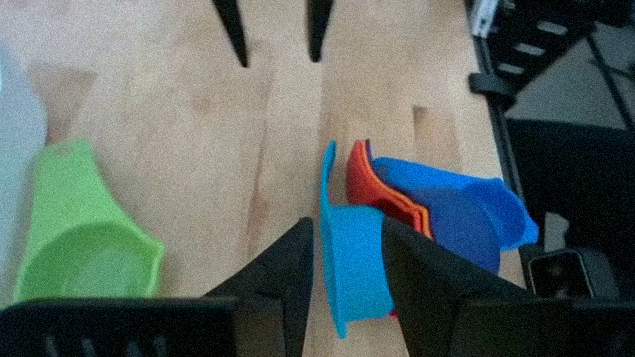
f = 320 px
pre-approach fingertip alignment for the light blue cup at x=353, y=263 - right 0.3 in, then down 1.7 in
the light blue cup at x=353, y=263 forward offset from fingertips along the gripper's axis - 2.0 in
